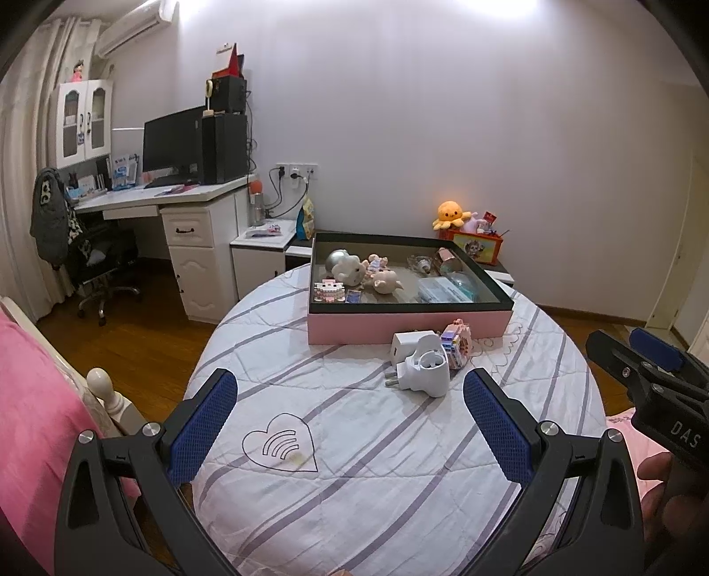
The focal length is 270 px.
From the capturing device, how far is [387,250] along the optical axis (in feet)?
1.701

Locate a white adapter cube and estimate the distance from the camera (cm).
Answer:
[406,344], 28.7 cm

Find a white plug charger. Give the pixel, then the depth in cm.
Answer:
[423,363], 27.5 cm

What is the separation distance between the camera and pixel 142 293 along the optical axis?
1561 millimetres

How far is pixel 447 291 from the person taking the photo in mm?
388

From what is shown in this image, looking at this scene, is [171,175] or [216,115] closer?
[216,115]

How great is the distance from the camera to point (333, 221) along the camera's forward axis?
5.144ft

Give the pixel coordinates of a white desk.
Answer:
(177, 200)

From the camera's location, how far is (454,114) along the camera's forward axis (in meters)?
1.162

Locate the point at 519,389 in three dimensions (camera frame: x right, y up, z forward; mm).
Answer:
(206, -118, 267)

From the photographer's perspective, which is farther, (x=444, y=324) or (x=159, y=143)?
(x=159, y=143)

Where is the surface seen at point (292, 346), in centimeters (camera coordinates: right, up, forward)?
(-6.6, -6.6, 31.8)

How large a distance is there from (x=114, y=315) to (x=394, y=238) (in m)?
1.840

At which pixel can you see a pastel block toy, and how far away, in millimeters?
(457, 346), 288 millimeters

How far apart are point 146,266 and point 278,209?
4.474 ft

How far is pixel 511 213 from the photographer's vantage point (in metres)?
1.396

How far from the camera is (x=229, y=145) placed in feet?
3.790

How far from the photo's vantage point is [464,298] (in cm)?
37.2

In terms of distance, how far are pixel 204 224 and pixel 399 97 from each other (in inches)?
46.10

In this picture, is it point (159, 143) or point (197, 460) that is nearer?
point (197, 460)

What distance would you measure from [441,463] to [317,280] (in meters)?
0.336
